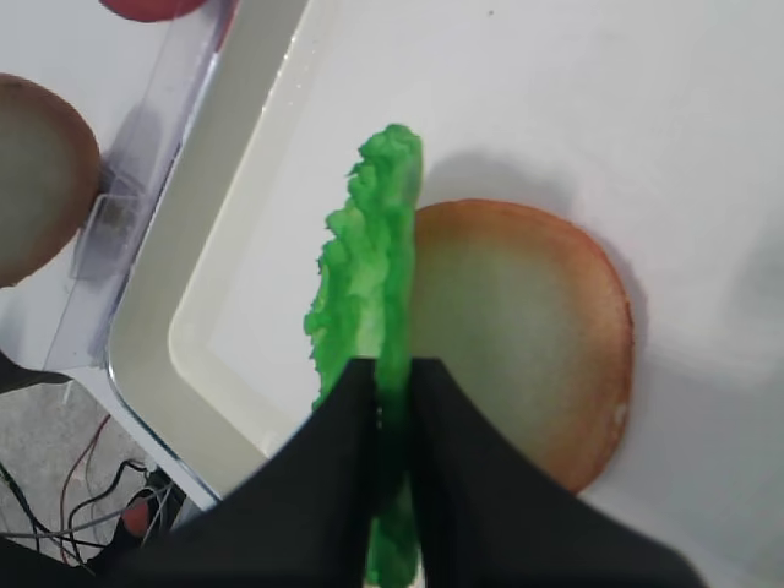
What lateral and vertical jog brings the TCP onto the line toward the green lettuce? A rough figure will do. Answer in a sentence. Depth aside, aligning with the green lettuce needs a move of 0.01 m to the left and 0.01 m up.
